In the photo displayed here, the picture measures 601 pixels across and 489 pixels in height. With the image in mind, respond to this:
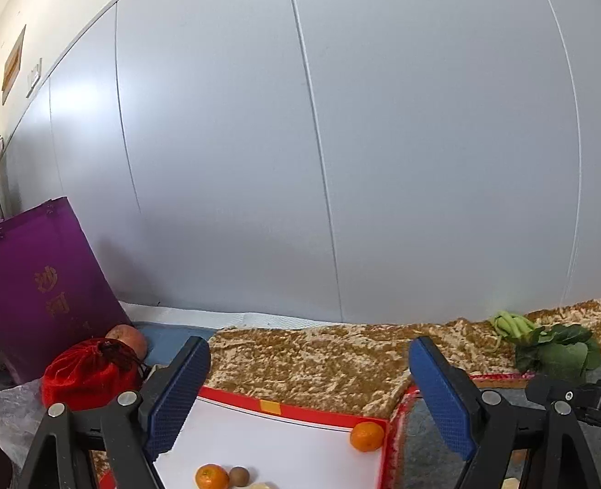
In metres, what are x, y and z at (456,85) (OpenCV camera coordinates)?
(0.194, -0.205, 0.277)

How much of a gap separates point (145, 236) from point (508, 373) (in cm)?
67.7

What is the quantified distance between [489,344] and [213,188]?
0.494 meters

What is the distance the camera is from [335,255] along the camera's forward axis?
41.8cm

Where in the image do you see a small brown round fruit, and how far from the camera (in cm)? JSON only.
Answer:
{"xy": [238, 476], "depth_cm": 19.5}

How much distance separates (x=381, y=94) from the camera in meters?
0.315

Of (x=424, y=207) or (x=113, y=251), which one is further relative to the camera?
(x=113, y=251)

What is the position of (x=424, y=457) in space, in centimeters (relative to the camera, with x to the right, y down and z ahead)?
(12.3, 20.9, 20.0)

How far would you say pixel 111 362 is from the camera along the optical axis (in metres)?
0.300

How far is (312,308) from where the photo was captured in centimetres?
46.5

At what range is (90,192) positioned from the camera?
1.812ft

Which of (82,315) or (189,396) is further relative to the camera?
(82,315)

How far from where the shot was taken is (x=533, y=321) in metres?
0.327

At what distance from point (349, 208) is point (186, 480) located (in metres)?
0.397

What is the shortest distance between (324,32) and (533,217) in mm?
383

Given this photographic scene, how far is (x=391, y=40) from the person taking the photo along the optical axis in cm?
28.0

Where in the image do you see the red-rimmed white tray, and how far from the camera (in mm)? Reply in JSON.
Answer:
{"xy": [305, 424], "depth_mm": 275}

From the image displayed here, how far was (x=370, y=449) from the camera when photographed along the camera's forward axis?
222 millimetres

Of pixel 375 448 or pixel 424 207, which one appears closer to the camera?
pixel 375 448
